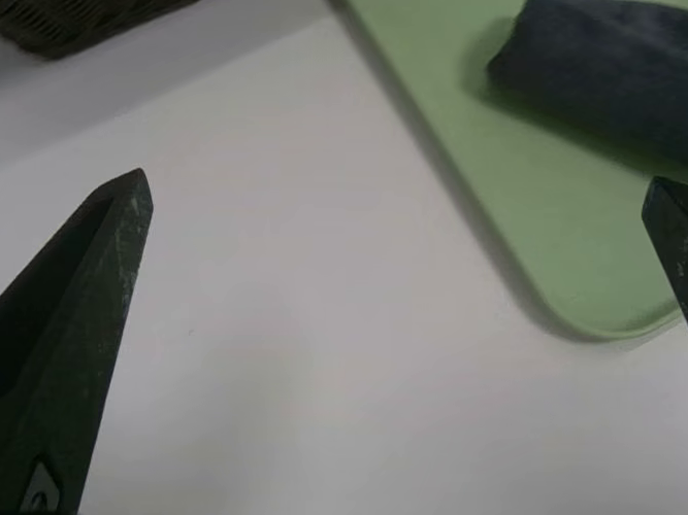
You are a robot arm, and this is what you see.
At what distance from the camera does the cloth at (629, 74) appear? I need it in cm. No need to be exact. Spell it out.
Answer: twenty-nine centimetres
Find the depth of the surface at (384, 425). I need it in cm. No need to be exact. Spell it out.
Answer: twenty-nine centimetres
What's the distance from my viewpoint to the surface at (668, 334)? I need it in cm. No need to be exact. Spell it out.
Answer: thirty centimetres
